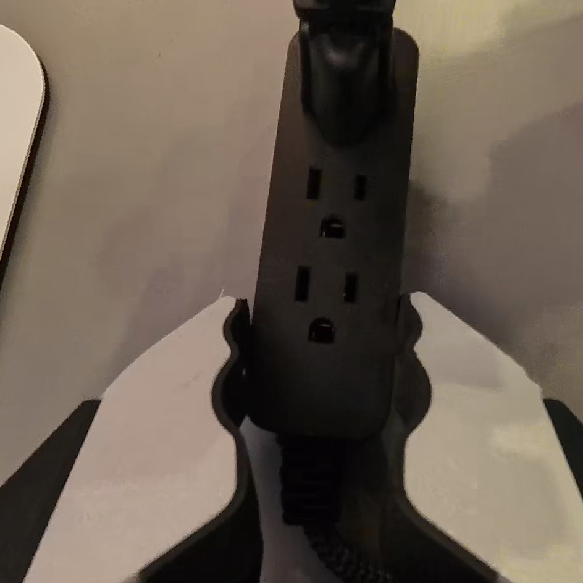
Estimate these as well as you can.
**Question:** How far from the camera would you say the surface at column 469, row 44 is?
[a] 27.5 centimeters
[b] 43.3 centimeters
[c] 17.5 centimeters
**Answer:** [c] 17.5 centimeters

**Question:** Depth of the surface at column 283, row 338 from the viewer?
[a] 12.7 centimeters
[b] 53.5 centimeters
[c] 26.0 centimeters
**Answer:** [a] 12.7 centimeters

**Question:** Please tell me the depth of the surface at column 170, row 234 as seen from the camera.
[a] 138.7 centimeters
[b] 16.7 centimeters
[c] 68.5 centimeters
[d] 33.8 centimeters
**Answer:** [b] 16.7 centimeters

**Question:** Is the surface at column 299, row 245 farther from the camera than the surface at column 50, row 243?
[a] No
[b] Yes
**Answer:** [a] No

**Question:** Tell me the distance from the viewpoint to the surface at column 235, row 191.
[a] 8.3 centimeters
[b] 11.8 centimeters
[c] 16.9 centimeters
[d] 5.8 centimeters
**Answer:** [c] 16.9 centimeters

